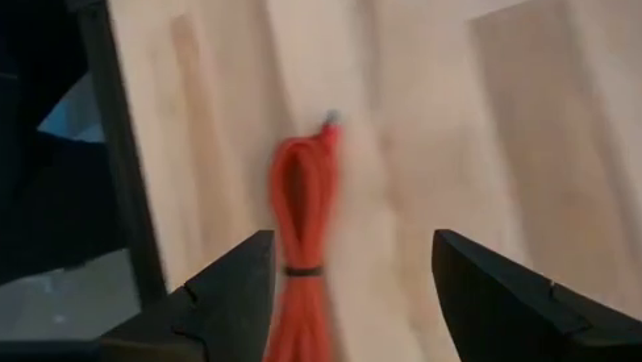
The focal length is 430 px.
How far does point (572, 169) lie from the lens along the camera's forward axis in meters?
0.172

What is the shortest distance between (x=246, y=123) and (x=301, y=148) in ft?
0.125

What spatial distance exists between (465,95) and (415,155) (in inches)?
1.32

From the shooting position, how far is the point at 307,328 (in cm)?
20.3

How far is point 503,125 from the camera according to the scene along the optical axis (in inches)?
7.06

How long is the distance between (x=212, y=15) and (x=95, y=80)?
83 mm

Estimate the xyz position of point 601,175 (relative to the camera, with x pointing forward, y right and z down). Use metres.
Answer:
(0.169, 0.112, -0.002)

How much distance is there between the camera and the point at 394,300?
0.649 feet

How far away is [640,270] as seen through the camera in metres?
0.166

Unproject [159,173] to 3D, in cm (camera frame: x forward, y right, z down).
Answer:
(23.5, -8.9, -0.4)

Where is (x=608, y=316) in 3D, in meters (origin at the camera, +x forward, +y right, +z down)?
(0.064, 0.043, 0.020)

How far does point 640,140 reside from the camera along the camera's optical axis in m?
0.164

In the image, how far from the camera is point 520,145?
0.583 feet

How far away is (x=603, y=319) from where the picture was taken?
63 millimetres

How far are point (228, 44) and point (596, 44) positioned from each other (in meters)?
0.166

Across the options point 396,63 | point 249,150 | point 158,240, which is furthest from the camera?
point 158,240

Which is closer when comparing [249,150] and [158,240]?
[249,150]

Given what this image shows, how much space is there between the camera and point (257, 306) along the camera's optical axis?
85mm

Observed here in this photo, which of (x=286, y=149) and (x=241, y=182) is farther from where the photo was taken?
(x=241, y=182)

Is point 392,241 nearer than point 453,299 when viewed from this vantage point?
No

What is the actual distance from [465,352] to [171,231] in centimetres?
18.4

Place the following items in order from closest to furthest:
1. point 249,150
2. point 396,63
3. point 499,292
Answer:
point 499,292
point 396,63
point 249,150
